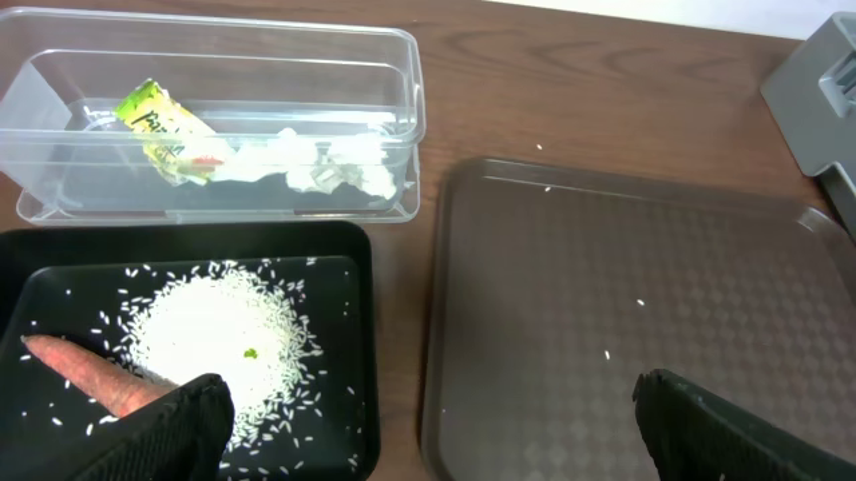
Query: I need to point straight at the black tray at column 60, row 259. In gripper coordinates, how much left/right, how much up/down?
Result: The gripper should go 28.6 centimetres to the left and 8.7 centimetres down.
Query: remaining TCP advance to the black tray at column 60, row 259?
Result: Roughly 22.0 centimetres.
